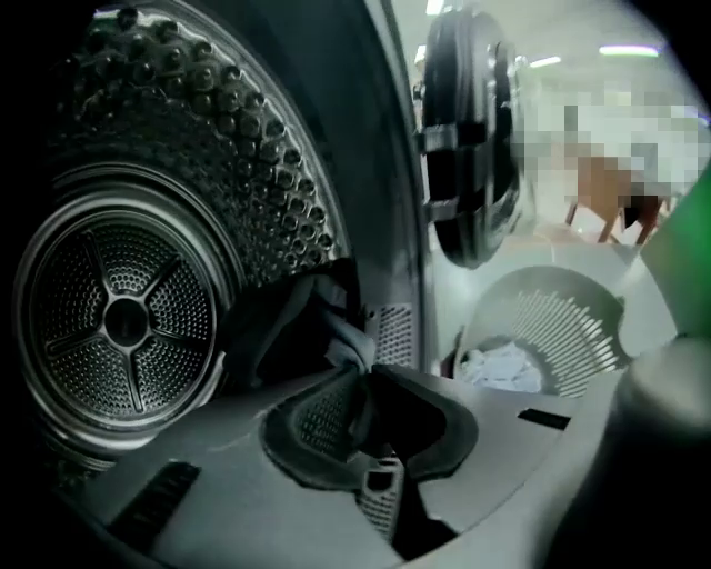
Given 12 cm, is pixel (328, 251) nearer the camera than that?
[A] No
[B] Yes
[A]
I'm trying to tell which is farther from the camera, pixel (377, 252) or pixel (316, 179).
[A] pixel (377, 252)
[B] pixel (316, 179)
[B]
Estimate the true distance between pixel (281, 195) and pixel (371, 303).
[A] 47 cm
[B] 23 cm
[B]
